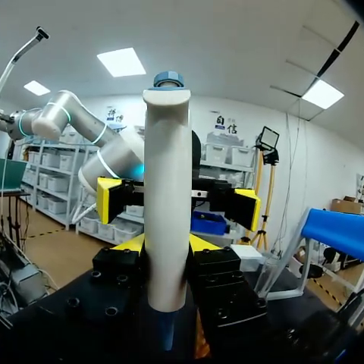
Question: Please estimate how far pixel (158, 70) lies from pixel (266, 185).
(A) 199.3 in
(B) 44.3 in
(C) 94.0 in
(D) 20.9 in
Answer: (C)

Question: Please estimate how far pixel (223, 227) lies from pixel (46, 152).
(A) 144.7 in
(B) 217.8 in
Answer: (A)

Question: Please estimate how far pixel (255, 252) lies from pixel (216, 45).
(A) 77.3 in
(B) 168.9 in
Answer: (A)

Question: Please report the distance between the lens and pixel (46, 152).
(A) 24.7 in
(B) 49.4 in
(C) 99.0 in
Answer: (C)

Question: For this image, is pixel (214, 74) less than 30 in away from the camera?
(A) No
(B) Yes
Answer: (A)

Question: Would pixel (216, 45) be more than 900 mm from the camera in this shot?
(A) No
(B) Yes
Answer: (B)

